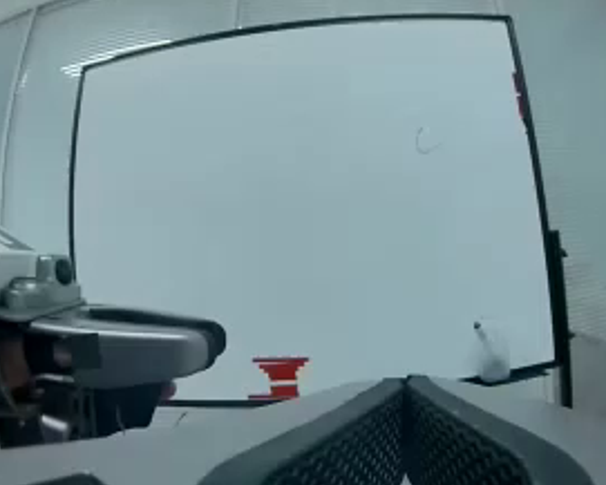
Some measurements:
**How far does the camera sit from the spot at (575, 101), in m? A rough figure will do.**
About 1.06 meters.

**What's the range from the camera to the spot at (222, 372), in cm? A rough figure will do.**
About 81 centimeters.

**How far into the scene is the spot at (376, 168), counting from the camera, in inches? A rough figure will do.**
About 29 inches.

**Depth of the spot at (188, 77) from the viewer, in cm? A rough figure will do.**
About 83 centimeters.

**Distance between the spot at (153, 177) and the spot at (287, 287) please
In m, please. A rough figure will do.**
About 0.43 meters.

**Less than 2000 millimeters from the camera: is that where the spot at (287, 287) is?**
Yes.

